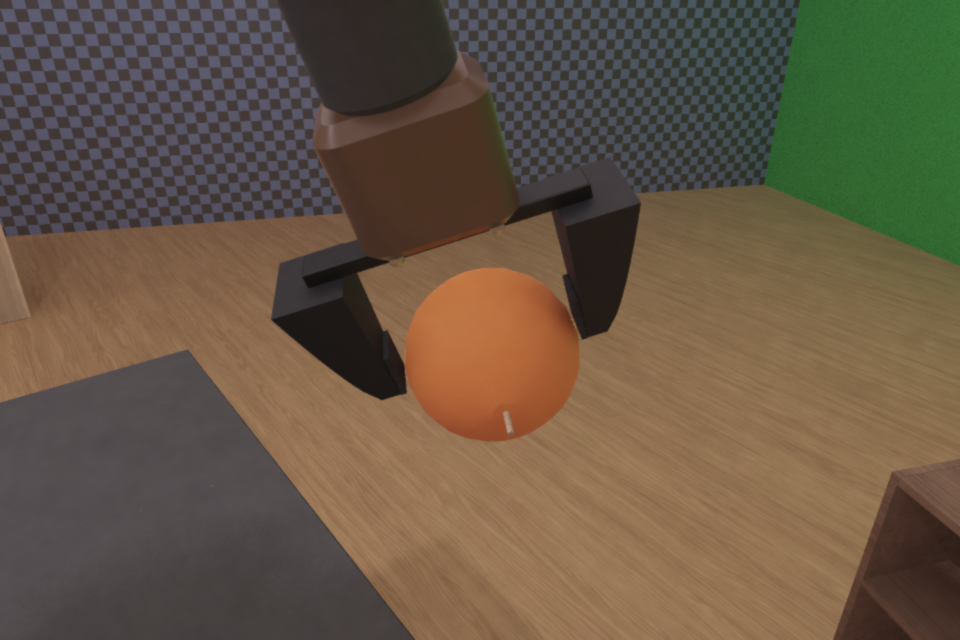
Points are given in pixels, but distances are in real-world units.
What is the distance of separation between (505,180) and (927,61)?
3595 millimetres

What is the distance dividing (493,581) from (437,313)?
123.2 cm

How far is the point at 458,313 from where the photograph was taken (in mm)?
246

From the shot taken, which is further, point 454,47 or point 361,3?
point 454,47

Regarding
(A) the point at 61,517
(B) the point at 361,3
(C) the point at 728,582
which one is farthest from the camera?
(C) the point at 728,582

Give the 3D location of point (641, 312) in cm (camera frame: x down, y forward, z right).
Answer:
(-2.8, 249.6, 60.5)

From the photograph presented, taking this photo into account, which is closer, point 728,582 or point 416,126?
point 416,126

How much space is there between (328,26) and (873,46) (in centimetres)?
386.6

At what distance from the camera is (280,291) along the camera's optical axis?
232 mm

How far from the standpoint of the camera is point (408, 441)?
177.9cm

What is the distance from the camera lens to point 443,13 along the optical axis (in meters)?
0.18

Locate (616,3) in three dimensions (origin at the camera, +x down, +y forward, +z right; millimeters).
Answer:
(-1640, 3454, 707)

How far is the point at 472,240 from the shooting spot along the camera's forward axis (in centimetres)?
320.3

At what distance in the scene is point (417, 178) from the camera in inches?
7.64

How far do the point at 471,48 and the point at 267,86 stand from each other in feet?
3.36

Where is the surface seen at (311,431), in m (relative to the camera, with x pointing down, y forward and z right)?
(0.304, 1.817, -0.459)

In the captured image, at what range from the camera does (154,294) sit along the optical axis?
8.606 ft

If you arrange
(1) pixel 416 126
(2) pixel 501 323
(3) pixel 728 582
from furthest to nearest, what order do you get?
1. (3) pixel 728 582
2. (2) pixel 501 323
3. (1) pixel 416 126

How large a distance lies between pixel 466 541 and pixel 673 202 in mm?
2838

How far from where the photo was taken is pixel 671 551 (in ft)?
4.71

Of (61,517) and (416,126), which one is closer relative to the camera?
(416,126)

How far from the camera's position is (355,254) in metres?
0.23

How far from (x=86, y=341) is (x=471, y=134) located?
8.139 ft
